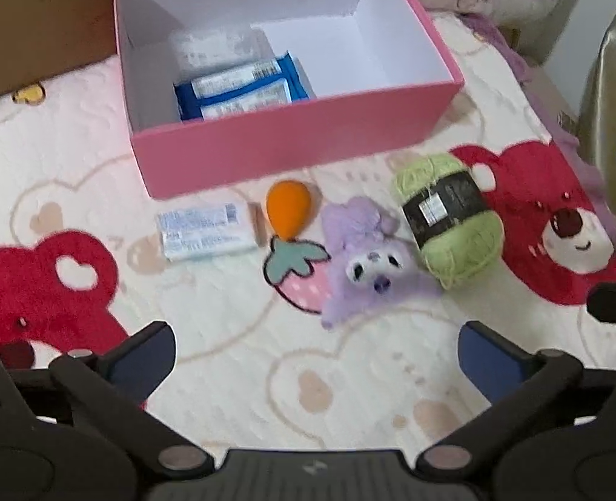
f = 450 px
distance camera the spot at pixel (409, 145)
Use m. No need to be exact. 0.45m
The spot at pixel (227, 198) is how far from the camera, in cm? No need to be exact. 40cm
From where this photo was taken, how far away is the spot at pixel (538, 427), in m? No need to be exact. 0.07m
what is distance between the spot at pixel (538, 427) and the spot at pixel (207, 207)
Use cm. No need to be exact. 34cm
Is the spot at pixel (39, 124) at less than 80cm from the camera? yes
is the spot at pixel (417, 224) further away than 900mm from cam no
